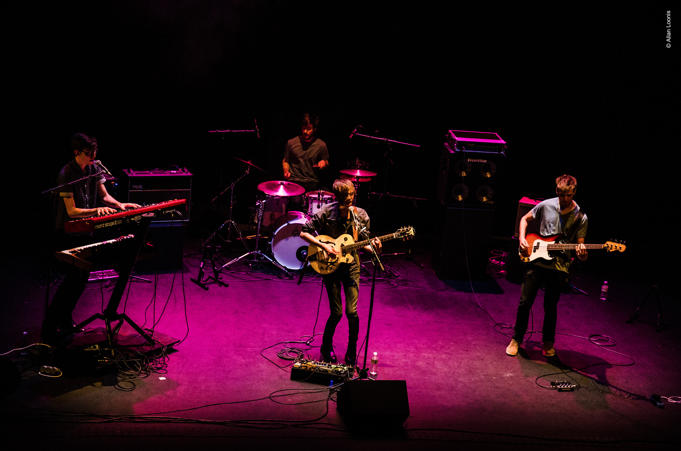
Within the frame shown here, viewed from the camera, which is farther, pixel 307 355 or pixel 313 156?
pixel 313 156

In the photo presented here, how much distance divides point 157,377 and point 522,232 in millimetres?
3679

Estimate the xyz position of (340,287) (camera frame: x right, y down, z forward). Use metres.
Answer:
(0.00, 0.54, 5.22)

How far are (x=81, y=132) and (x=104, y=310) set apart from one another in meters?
3.36

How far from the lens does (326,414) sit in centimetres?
466

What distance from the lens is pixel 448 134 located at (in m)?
8.15

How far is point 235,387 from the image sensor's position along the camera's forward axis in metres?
4.94

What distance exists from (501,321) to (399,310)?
1.14 m

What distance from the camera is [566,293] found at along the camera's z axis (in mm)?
7875

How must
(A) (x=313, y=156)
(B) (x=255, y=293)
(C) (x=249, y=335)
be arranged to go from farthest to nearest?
(A) (x=313, y=156)
(B) (x=255, y=293)
(C) (x=249, y=335)

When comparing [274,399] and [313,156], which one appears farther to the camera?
[313,156]

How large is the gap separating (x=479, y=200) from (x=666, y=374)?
3099 mm

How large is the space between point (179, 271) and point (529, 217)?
4.32m

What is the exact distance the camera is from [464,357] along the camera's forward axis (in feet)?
19.1

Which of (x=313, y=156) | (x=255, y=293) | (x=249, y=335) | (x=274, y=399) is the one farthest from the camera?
(x=313, y=156)

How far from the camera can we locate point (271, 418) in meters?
4.54

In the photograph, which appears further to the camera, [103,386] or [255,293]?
[255,293]

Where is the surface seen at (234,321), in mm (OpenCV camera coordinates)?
(-1113, 1007, 6297)

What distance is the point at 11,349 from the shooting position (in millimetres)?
5227

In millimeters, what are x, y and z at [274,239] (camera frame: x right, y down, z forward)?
(-872, 190, 7906)

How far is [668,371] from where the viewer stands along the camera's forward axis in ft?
19.2

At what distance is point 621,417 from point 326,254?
2.79 m

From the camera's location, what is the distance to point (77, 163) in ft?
17.7
